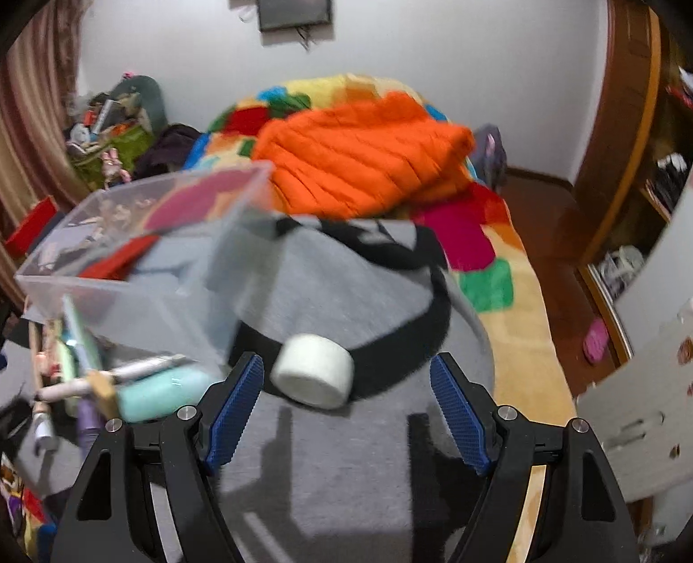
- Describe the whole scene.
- A two-fingered gripper with blue pads is held over a grey and black cloth, with a white cylindrical object ahead of it. A clear plastic container and assorted small items are on the left, and a puffy orange item lies on patchwork fabric behind. The room also has a pale wall, a curtain and shelves on the right.
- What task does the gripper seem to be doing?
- Reaching to pick up a white cylindrical object
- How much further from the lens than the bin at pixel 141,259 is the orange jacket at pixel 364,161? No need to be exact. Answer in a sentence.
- How much farther the orange jacket at pixel 364,161 is than the bin at pixel 141,259 from the camera: 0.20 meters.
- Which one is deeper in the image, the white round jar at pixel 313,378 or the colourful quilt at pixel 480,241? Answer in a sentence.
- Out of the colourful quilt at pixel 480,241 and the white round jar at pixel 313,378, the one further from the camera is the colourful quilt.
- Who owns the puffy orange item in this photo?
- The photo can't tell me who owns it.
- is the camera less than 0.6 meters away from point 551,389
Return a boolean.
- True
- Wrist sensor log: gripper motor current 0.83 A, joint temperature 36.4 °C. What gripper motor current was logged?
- 0.83 A
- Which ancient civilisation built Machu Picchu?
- Machu Picchu was built by the Inca in the 15th century.
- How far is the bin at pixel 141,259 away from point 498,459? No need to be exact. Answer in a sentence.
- The bin at pixel 141,259 and point 498,459 sit about 0.33 meters from each other.
